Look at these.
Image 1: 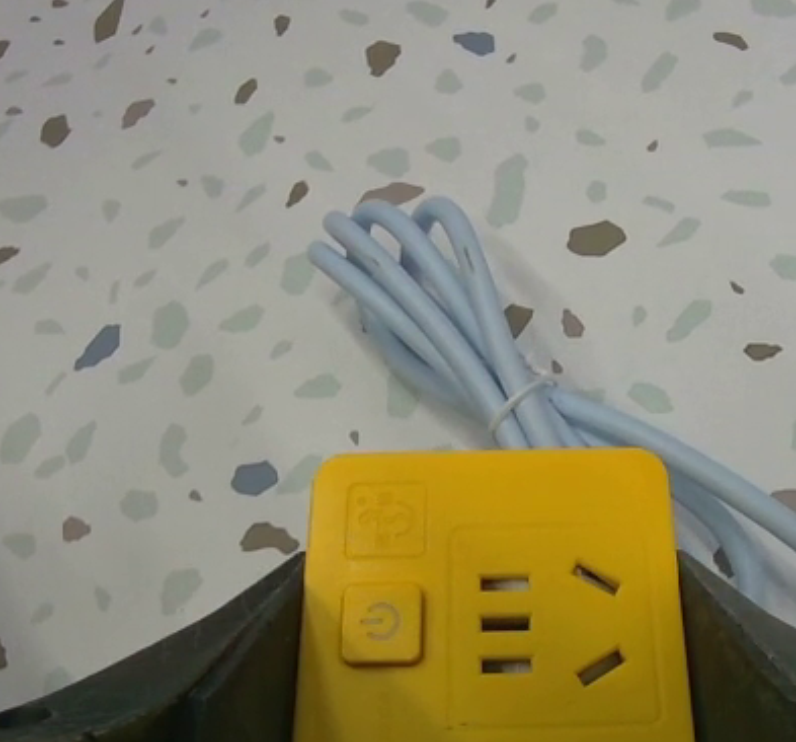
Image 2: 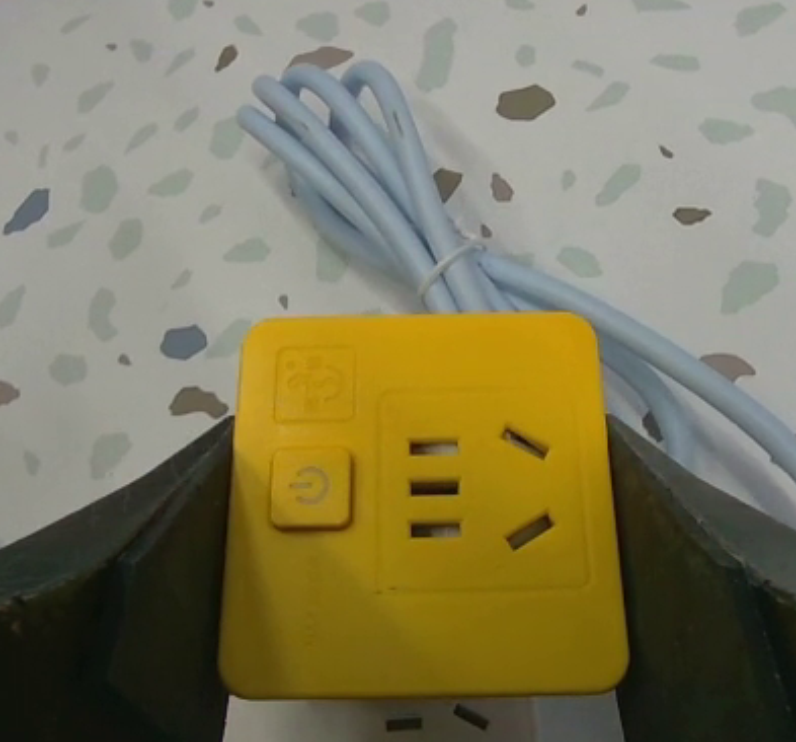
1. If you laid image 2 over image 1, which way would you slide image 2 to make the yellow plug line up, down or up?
Down
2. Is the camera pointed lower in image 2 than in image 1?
Yes
